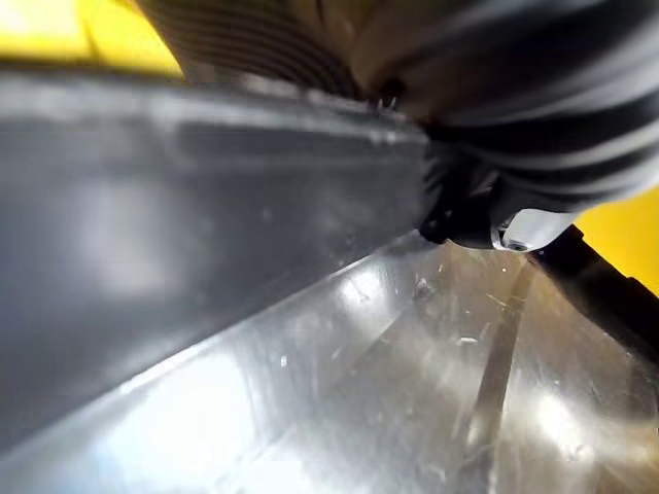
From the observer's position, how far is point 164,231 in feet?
0.23

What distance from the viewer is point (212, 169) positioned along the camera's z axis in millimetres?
71

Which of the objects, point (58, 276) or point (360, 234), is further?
point (360, 234)

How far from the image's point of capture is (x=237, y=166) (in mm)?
68

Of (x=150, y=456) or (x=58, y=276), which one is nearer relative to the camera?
(x=58, y=276)

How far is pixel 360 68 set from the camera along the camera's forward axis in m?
0.08

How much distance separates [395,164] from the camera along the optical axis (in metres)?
0.09

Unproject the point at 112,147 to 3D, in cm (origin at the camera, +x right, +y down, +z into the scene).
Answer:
(-4.2, -2.2, 6.1)

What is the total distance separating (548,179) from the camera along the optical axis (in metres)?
0.08

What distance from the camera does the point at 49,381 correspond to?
0.196ft

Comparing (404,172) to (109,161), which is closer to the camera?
(109,161)

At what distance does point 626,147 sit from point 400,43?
0.165ft

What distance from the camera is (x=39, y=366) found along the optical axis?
5.9 centimetres

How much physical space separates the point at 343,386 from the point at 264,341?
3.5cm

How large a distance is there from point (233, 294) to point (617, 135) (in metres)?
0.09

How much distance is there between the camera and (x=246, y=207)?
0.07m

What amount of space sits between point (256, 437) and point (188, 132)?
9.6 centimetres

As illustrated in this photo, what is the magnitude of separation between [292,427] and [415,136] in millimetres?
95

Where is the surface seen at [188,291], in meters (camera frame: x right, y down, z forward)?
(-0.040, 0.007, 0.087)

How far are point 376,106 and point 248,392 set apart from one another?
89 millimetres

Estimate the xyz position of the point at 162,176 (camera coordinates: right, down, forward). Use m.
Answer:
(-0.037, -0.019, 0.068)
